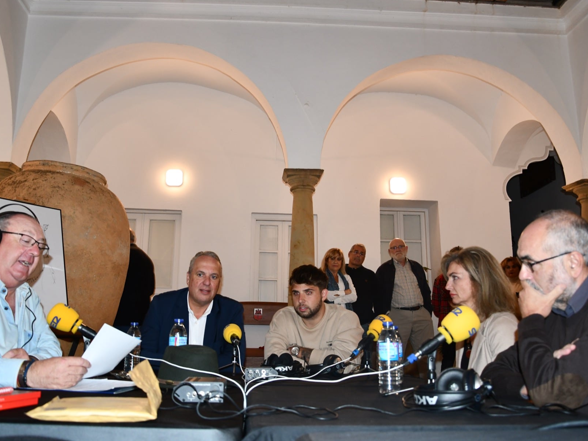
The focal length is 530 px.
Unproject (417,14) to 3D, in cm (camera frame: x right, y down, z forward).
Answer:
(136, -227, 584)

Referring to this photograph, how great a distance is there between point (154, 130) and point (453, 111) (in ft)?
15.1

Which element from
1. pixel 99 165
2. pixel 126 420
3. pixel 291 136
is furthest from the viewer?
pixel 99 165

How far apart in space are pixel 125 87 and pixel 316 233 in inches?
141

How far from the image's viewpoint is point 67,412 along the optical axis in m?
1.16

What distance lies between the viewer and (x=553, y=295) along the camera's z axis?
167cm

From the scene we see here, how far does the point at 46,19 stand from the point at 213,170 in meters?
2.99

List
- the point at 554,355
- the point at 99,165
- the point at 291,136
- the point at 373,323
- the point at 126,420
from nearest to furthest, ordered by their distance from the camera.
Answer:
the point at 126,420
the point at 554,355
the point at 373,323
the point at 291,136
the point at 99,165

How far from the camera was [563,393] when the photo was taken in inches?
55.9

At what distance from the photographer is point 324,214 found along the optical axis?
25.4 feet

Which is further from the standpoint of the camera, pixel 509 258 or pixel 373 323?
pixel 509 258

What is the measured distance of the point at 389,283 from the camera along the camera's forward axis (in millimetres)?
5987

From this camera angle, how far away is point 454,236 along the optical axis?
789 cm

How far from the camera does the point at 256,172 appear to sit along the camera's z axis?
7837 millimetres

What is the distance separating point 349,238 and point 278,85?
113 inches

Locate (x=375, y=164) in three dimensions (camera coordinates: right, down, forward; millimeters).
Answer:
(1238, -845, 8021)

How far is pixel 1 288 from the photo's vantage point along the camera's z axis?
2.03 metres

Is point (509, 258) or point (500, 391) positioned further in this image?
point (509, 258)

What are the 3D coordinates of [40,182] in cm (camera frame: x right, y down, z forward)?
(-165, -24, 344)

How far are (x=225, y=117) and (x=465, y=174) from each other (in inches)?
147

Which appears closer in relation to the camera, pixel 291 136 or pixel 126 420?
pixel 126 420

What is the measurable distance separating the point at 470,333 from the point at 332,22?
15.7ft

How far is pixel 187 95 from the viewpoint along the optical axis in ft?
26.2
